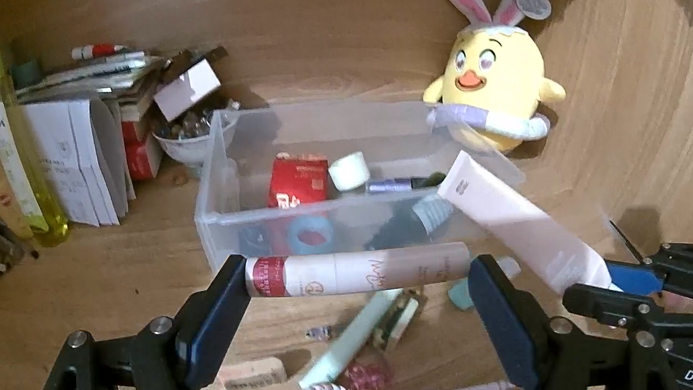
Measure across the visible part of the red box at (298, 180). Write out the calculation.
Physical span ~ 5.6 cm
Edge pixels: (270, 180), (327, 182)
Span in pixels = sqrt((327 - 270)**2 + (182 - 180)**2) = 57 px
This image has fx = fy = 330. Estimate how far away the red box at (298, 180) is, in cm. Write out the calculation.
Distance from the camera = focal length * physical span / span in pixels = 330 * 5.6 / 57 = 32.4 cm
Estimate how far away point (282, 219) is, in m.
0.20
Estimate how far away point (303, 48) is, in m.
0.40
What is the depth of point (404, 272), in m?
0.11
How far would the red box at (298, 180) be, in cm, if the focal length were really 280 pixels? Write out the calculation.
Distance from the camera = focal length * physical span / span in pixels = 280 * 5.6 / 57 = 27.5 cm
